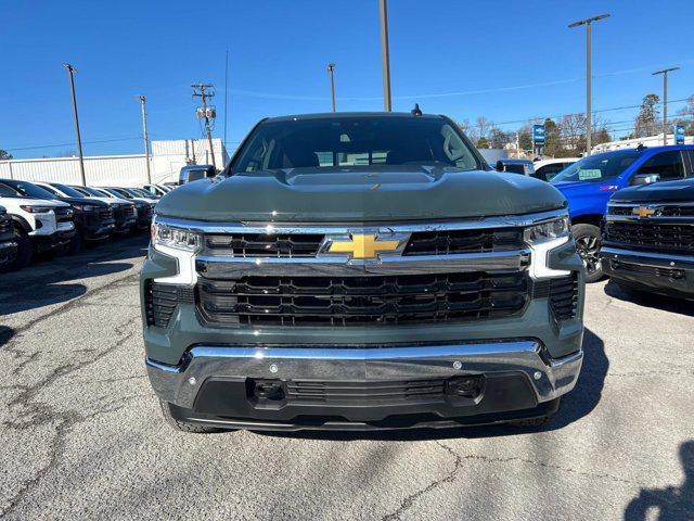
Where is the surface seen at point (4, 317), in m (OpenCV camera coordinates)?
(-3.81, 0.63, 5.62)

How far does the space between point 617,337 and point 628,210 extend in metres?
1.58

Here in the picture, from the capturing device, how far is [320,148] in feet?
11.7

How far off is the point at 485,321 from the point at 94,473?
204cm

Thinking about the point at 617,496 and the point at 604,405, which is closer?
the point at 617,496

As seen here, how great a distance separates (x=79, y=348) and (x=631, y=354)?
469 cm

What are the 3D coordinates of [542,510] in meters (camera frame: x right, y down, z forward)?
(0.85, 1.08, 2.19)

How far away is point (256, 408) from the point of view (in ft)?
7.14

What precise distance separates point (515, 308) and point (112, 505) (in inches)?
78.6

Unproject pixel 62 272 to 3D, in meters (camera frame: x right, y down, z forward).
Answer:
(-4.94, 0.22, 8.77)

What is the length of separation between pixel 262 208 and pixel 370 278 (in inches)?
21.3

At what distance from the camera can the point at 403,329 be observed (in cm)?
212

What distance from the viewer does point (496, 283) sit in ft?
7.11

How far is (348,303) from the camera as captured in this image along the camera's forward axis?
7.02ft

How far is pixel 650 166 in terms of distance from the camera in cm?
714

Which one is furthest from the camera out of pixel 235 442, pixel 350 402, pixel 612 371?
pixel 612 371

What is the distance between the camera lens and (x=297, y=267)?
2100 millimetres

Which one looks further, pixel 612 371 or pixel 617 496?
pixel 612 371

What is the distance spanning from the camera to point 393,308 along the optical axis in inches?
84.3

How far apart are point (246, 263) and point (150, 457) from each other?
51.1 inches

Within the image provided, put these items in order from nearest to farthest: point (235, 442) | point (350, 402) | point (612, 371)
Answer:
1. point (350, 402)
2. point (235, 442)
3. point (612, 371)

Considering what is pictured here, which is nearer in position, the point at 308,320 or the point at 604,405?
the point at 308,320

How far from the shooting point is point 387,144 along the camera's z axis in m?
3.62
